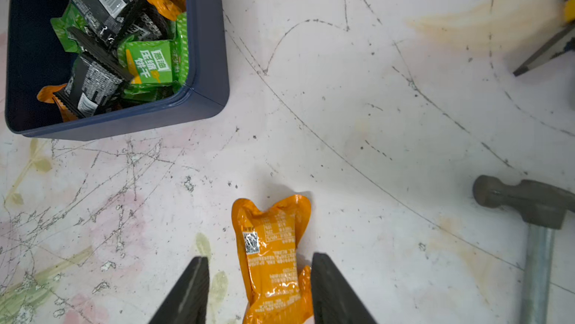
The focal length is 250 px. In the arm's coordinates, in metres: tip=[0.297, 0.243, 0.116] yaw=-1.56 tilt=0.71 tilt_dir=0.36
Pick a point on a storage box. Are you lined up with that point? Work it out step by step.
Storage box: at (207, 43)
Spot straight below the gripper: (291, 231)
Offset right in the image ≈ -0.058 m
Offset up in the image ≈ 0.127 m
Image right, in the arm's axes = (cos(yaw), sin(yaw)) = (cos(-1.56), sin(-1.56)) = (0.011, -1.000)
Image up, in the arm's axes = (-sin(yaw), cos(yaw)) = (1.000, 0.011)
Move = offset right * image right + offset up * image up = -0.058 * (0.011, -1.000) + 0.127 * (1.000, 0.011) = (0.126, 0.059) m
New position = tip + move = (0.297, 0.243) + (0.126, 0.059) = (0.423, 0.302) m
Length of the move = sqrt(0.126^2 + 0.059^2) = 0.139 m
Lined up (within 0.02 m)? 0.139 >= 0.02, so no
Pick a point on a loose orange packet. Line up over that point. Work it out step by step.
Loose orange packet: at (270, 256)
Spot straight below the gripper: (291, 231)
Offset right in the image ≈ -0.014 m
Offset up in the image ≈ -0.015 m
Image right, in the arm's axes = (cos(yaw), sin(yaw)) = (cos(-1.56), sin(-1.56)) = (0.011, -1.000)
Image up, in the arm's axes = (-sin(yaw), cos(yaw)) = (1.000, 0.011)
Move = offset right * image right + offset up * image up = -0.014 * (0.011, -1.000) + (-0.015) * (1.000, 0.011) = (-0.015, 0.014) m
New position = tip + move = (0.297, 0.243) + (-0.015, 0.014) = (0.282, 0.257) m
Length of the move = sqrt((-0.015)^2 + 0.014^2) = 0.021 m
Already lined up (within 0.02 m)? 0.021 >= 0.02, so no
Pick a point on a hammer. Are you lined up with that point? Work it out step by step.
Hammer: at (536, 213)
Spot straight below the gripper: (291, 231)
Offset right in the image ≈ 0.136 m
Offset up in the image ≈ 0.016 m
Image right, in the arm's axes = (cos(yaw), sin(yaw)) = (cos(-1.56), sin(-1.56)) = (0.011, -1.000)
Image up, in the arm's axes = (-sin(yaw), cos(yaw)) = (1.000, 0.011)
Move = offset right * image right + offset up * image up = 0.136 * (0.011, -1.000) + 0.016 * (1.000, 0.011) = (0.017, -0.136) m
New position = tip + move = (0.297, 0.243) + (0.017, -0.136) = (0.314, 0.107) m
Length of the move = sqrt(0.017^2 + (-0.136)^2) = 0.137 m
Lined up (within 0.02 m)? 0.137 >= 0.02, so no
